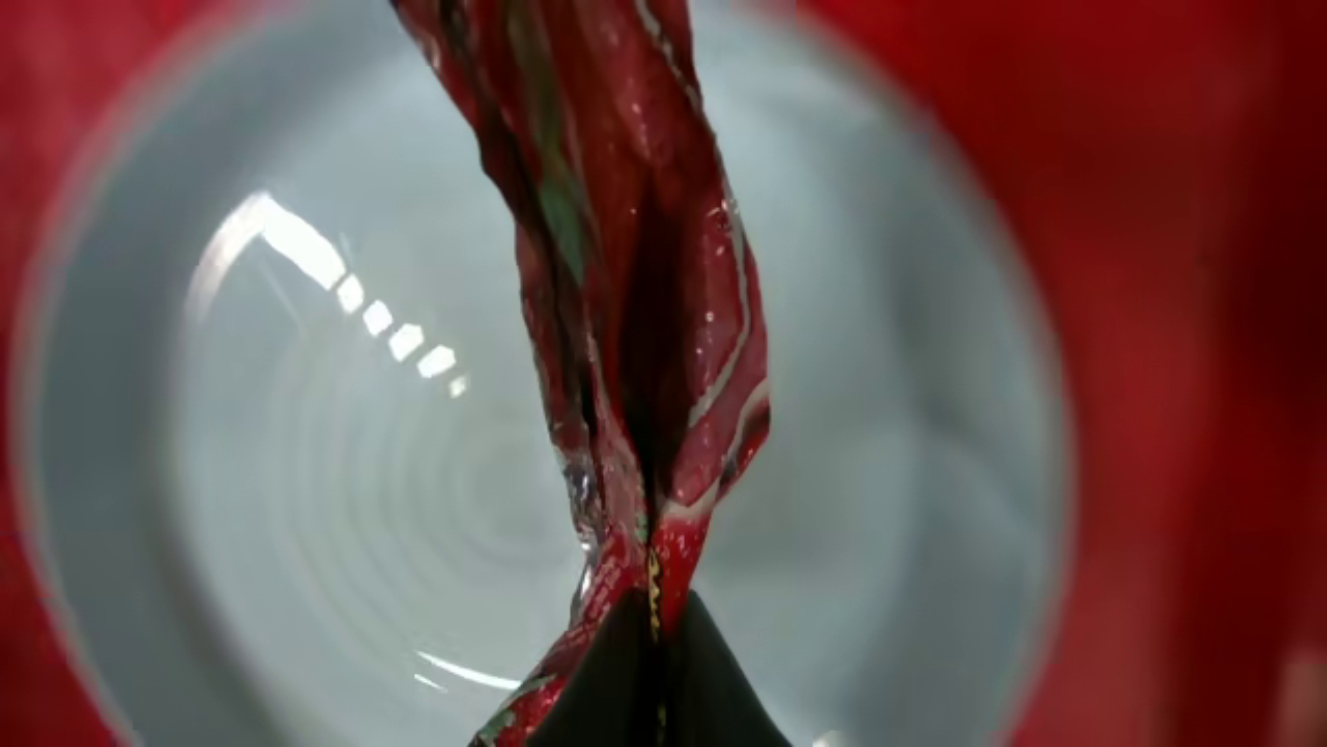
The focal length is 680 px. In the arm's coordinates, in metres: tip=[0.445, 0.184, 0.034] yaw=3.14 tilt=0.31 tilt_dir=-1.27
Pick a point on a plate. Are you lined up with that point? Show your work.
Plate: at (314, 457)
Where the gripper would land: (674, 527)
Error right in the image ≈ -0.071 m
Error up in the image ≈ 0.013 m
Image right, in the arm's axes = (cos(yaw), sin(yaw)) = (cos(3.14), sin(3.14)) = (-1.000, 0.002)
Image up, in the arm's axes = (-sin(yaw), cos(yaw)) = (-0.002, -1.000)
Move = error right * image right + error up * image up = -0.071 * (-1.000, 0.002) + 0.013 * (-0.002, -1.000) = (0.071, -0.013) m
Target = tip + move = (0.445, 0.184) + (0.071, -0.013) = (0.516, 0.171) m
Distance to move = sqrt(0.071^2 + (-0.013)^2) = 0.072 m
Lined up (within 0.02 m)? 0.072 >= 0.02, so no
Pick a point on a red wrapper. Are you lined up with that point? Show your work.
Red wrapper: at (625, 312)
Where the gripper would land: (674, 527)
Error right in the image ≈ -0.005 m
Error up in the image ≈ 0.043 m
Image right, in the arm's axes = (cos(yaw), sin(yaw)) = (cos(3.14), sin(3.14)) = (-1.000, 0.002)
Image up, in the arm's axes = (-sin(yaw), cos(yaw)) = (-0.002, -1.000)
Move = error right * image right + error up * image up = -0.005 * (-1.000, 0.002) + 0.043 * (-0.002, -1.000) = (0.005, -0.043) m
Target = tip + move = (0.445, 0.184) + (0.005, -0.043) = (0.450, 0.141) m
Distance to move = sqrt(0.005^2 + (-0.043)^2) = 0.043 m
Lined up (within 0.02 m)? 0.043 >= 0.02, so no
